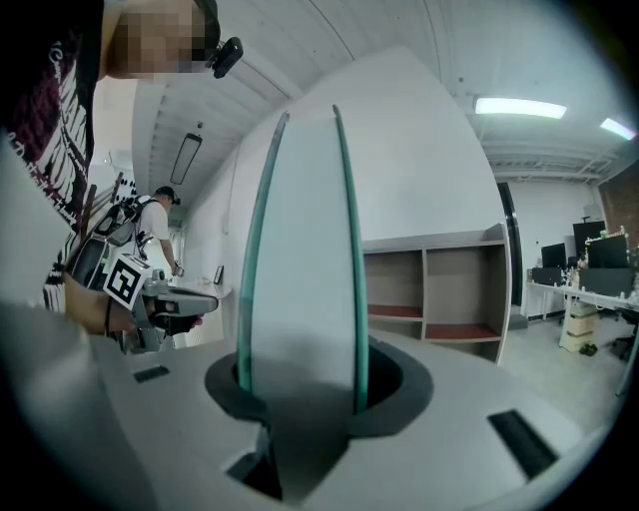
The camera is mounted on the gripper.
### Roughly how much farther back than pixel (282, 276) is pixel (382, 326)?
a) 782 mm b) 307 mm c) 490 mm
c)

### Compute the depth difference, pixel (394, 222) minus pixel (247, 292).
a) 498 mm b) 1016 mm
a)

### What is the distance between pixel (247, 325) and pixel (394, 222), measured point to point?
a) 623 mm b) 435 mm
a)

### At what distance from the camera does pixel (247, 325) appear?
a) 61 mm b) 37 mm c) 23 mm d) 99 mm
a)

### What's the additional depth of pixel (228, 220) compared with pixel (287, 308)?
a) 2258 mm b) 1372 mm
b)

